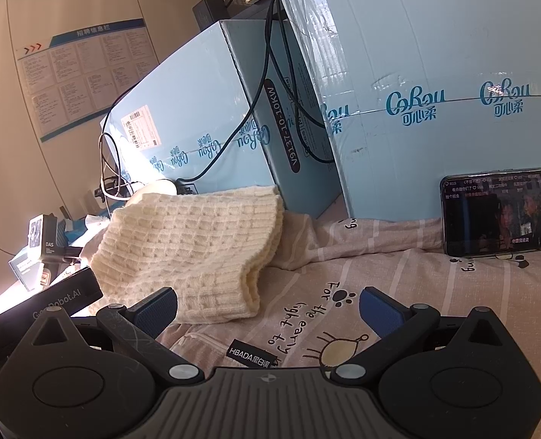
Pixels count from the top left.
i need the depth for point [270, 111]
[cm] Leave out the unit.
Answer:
30.6
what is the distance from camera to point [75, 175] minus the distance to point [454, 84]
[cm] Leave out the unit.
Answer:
141.0
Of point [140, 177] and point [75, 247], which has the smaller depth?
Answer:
point [75, 247]
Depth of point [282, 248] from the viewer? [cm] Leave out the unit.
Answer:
29.8
